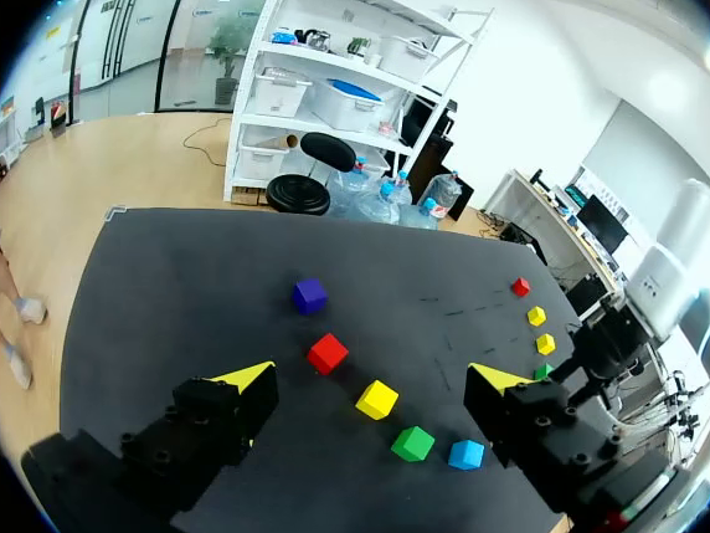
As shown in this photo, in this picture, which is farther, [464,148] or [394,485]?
[464,148]

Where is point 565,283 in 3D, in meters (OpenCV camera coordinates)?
(2.457, 0.194, 2.332)

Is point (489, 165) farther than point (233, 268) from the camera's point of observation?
Yes

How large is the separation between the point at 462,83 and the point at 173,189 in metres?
2.396

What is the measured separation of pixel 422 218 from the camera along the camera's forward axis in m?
1.403

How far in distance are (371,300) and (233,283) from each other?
192 millimetres

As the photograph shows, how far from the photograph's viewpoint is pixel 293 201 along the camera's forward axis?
113.4 cm

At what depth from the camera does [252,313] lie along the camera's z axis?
0.291 meters

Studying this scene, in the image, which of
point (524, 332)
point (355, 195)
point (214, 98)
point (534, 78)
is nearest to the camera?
point (524, 332)

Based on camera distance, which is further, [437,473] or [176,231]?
[176,231]

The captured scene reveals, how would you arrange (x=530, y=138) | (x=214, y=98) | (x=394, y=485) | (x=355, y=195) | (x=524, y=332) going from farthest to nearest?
(x=214, y=98) > (x=530, y=138) > (x=355, y=195) > (x=524, y=332) > (x=394, y=485)

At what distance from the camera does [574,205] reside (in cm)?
223.4

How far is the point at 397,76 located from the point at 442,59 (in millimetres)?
461

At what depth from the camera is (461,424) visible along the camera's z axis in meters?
0.278

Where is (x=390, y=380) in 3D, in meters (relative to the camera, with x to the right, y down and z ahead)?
(0.042, 0.140, 0.296)

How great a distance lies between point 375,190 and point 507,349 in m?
1.124

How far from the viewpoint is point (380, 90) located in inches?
61.07

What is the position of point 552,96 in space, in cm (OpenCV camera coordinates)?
(203.9, -182.6, 170.3)

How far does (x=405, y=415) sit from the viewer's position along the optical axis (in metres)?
0.268

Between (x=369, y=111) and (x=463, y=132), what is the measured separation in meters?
1.302

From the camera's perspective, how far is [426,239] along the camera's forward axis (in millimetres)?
542

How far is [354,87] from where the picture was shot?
131.0cm

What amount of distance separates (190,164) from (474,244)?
1.984 metres
